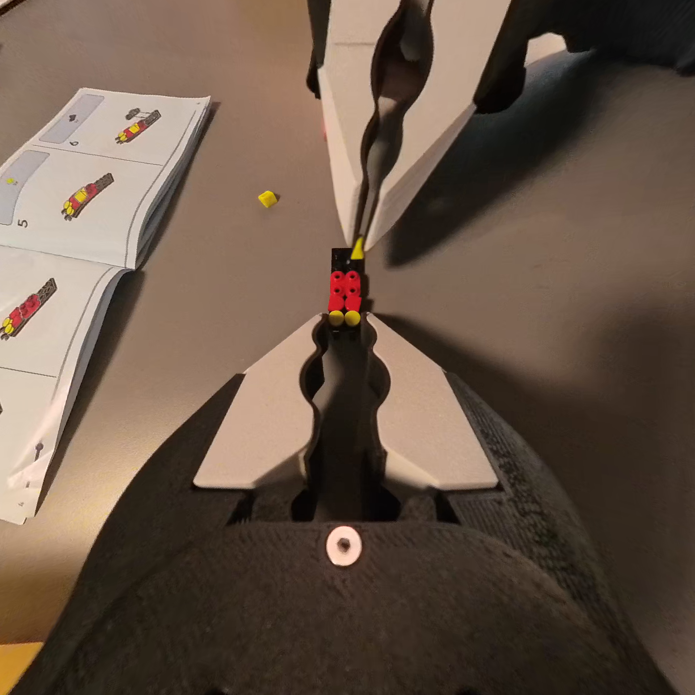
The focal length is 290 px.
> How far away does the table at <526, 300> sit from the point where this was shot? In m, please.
0.154 metres
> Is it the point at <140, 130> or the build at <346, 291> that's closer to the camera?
the build at <346, 291>
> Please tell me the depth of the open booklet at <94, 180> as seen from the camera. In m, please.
0.178 metres
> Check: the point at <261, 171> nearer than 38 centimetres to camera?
yes
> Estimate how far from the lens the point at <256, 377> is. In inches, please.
3.7 inches
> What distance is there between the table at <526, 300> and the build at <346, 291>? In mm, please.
95 millimetres
